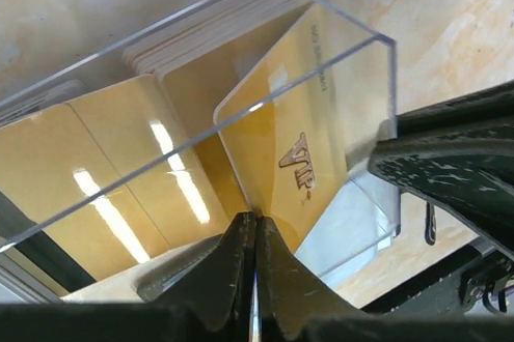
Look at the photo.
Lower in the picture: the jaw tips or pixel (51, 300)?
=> pixel (51, 300)
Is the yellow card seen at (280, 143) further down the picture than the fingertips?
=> no
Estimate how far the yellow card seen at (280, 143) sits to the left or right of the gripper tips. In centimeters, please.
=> right 0.8 centimeters
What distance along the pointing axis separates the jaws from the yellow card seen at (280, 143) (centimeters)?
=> 1.1 centimeters
